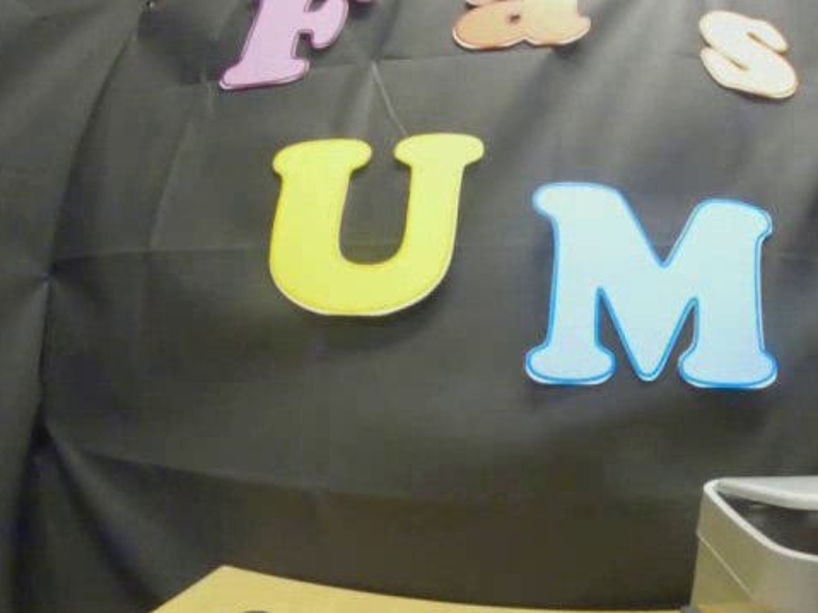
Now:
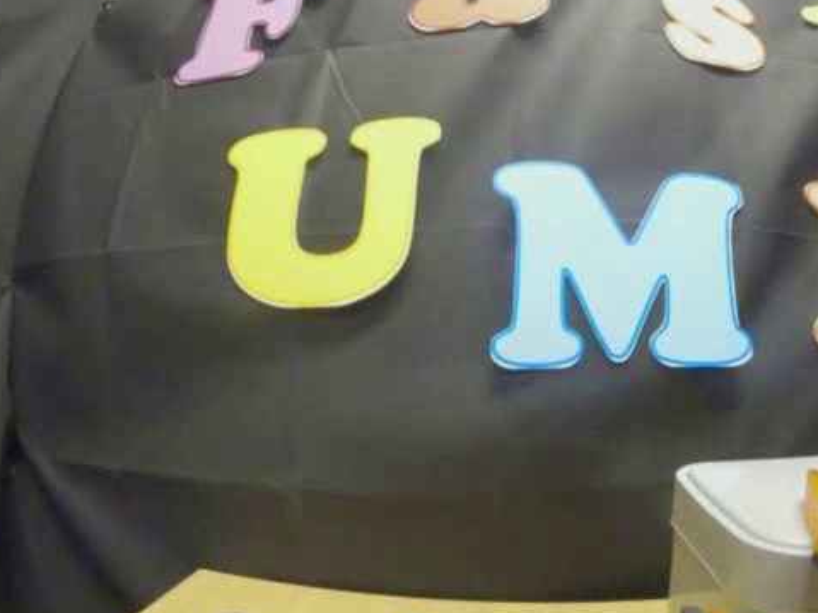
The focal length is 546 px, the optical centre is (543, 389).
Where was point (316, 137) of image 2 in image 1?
[361, 148]
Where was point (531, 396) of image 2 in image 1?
[563, 410]
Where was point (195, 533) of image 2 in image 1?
[221, 530]
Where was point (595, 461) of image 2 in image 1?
[621, 475]
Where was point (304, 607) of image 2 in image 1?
[328, 606]
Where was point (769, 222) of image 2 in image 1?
[797, 249]
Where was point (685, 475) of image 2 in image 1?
[712, 488]
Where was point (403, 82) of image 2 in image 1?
[447, 98]
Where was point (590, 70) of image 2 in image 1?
[628, 94]
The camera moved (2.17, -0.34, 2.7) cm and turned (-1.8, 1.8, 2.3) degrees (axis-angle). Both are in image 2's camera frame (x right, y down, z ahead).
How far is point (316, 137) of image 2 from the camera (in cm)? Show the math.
Match in image 1: (361, 148)
Lens distortion: too large to triangulate
Depth: about 77.4 cm
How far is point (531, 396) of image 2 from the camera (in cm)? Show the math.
Match in image 1: (563, 410)
Lens distortion: small
Corrected for the turn = (563, 410) rotated by (1.8, -1.8, -2.3) degrees = (546, 392)
Disparity in x = 546 - 531 = 15 px
Pixels from centre = 546 - 543 = 3 px
Depth = (focal length * move right - pixels from centre * move ahead) / disparity = (546 * 2.17 - 3 * 2.7) / 15 = (1184.82 - 8.1) / 15 = 1176.72 / 15 = 78.4 cm
